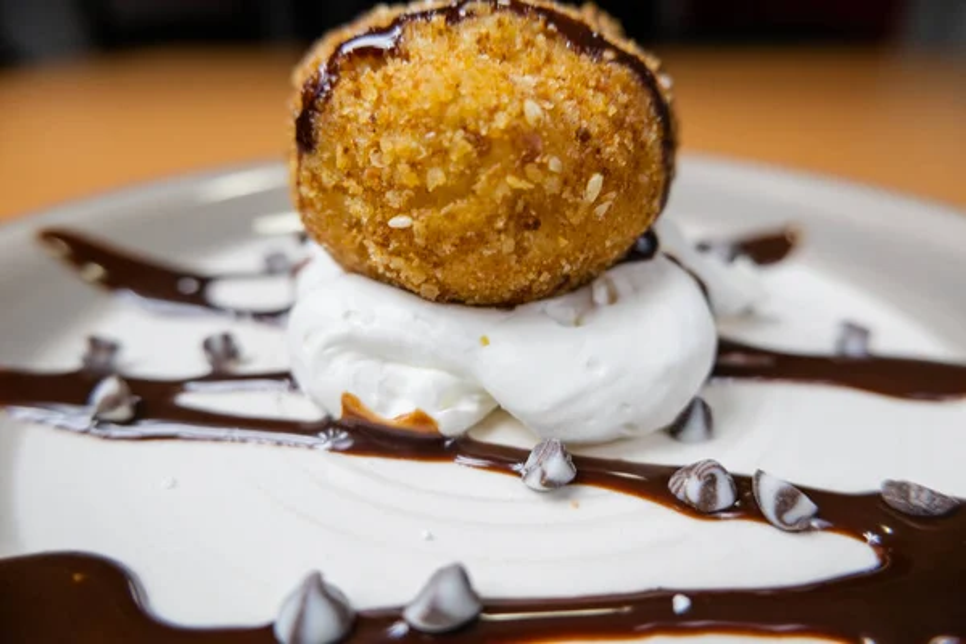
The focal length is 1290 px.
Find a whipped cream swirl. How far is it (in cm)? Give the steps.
Pixel: (507, 353)
Edge pixels: (292, 346), (714, 356)
Size in the image = √((714 - 292)² + (356 - 346)²) = 422 px
Real size ≈ 6.4 cm
Depth = focal length · real size / size in the image = 1290 · 6.4 / 422 = 19.6 cm
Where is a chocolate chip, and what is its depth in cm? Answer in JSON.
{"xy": [445, 602], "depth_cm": 16.1}
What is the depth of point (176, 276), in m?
0.26
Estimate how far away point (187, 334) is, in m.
0.23
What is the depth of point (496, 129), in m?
0.18
